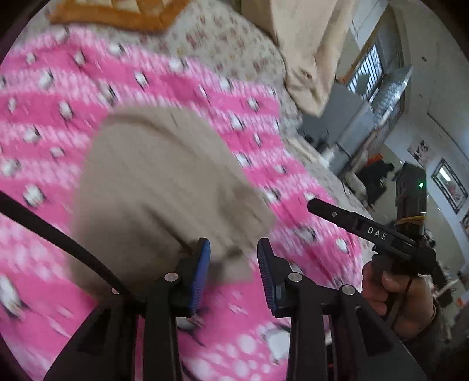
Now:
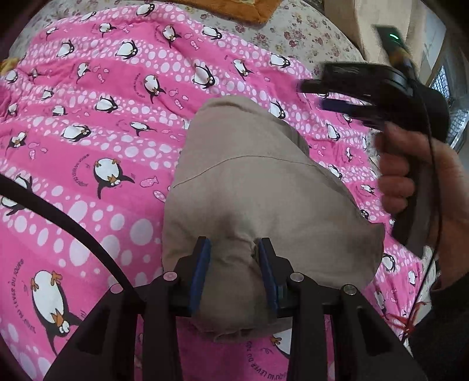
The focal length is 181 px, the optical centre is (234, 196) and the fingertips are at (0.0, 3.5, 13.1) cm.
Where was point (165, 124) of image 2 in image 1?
[76, 146]
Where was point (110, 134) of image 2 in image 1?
[34, 163]
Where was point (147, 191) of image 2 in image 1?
[62, 210]
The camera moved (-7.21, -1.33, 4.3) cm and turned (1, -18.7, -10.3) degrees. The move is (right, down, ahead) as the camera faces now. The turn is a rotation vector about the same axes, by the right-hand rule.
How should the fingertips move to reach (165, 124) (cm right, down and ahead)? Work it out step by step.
Match in image 1: (76, 146)
Lens distortion: too large to triangulate
Estimated depth: about 29.5 cm
Right of the camera: about -12.7 cm
Down from the camera: about -13.3 cm
Offset = (right, down, depth) - fingertips = (-12.7, -13.3, 29.5) - (0.0, 3.5, 13.1) = (-12.7, -16.8, 16.4) cm
If I closed now, would that point be between the fingertips? no
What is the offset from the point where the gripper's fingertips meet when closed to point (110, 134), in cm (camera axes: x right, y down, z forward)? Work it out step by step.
Match in image 1: (34, 163)
Lens distortion: too large to triangulate
Estimated depth: about 20.0 cm
Right of the camera: about -17.6 cm
Down from the camera: about -8.7 cm
Offset = (right, down, depth) - fingertips = (-17.6, -8.7, 20.0) - (0.0, 3.5, 13.1) = (-17.6, -12.2, 6.9) cm
If I closed now, would that point be between the fingertips? no
